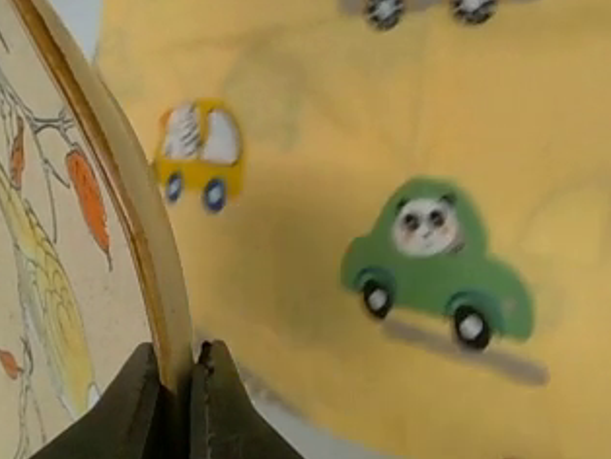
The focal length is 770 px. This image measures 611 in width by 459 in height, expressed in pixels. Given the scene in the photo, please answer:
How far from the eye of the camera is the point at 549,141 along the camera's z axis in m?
0.28

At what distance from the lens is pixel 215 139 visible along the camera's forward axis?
1.325ft

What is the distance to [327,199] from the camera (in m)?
0.34

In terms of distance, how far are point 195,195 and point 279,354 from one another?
0.344 ft

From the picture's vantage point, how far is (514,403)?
0.28 m

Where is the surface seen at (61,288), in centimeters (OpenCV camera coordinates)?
(-6.4, 1.5, 19.5)

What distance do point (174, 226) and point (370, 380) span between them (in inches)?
6.21

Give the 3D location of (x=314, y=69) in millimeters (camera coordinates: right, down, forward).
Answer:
(3, -73, 355)

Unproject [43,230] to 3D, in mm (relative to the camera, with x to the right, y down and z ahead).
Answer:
(-69, 0, 196)

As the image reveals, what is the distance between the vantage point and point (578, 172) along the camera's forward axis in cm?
26.6

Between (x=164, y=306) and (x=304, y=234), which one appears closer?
(x=164, y=306)

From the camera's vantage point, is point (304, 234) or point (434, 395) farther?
point (304, 234)

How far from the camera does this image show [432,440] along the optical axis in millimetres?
299

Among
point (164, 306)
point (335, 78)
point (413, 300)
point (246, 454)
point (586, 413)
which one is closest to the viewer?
point (246, 454)

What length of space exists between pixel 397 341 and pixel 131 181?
195mm

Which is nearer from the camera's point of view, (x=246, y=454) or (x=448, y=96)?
(x=246, y=454)

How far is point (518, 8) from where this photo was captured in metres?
0.28

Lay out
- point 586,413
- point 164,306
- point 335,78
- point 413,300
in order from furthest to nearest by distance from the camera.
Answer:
point 335,78 → point 413,300 → point 586,413 → point 164,306

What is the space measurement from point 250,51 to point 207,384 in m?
0.30

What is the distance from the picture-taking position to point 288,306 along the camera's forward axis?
359mm

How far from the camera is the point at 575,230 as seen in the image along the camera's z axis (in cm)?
26.6

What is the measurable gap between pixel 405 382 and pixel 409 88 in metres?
0.12

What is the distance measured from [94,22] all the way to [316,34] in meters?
0.22
